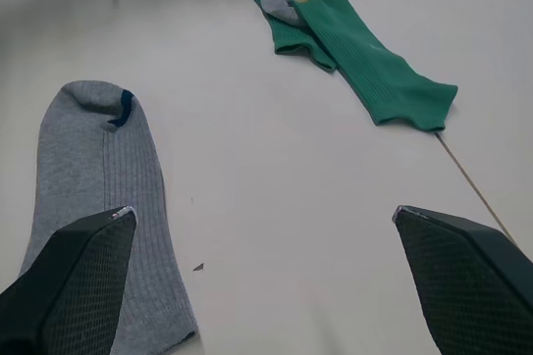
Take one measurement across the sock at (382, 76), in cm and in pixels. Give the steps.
True size ~ 19.4 cm
Opposite edges: (293, 2), (443, 127)
Size in pixels = sqrt((443 - 293)**2 + (127 - 2)**2) = 195 px
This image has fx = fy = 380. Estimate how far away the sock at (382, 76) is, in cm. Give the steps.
Depth = focal length * true size / size in pixels = 380 * 19.4 / 195 = 37.8 cm
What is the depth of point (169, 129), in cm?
28.6
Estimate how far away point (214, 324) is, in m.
0.206
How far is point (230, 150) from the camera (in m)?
0.285
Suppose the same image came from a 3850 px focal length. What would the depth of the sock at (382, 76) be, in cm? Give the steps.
Depth = focal length * true size / size in pixels = 3850 * 19.4 / 195 = 383.0 cm
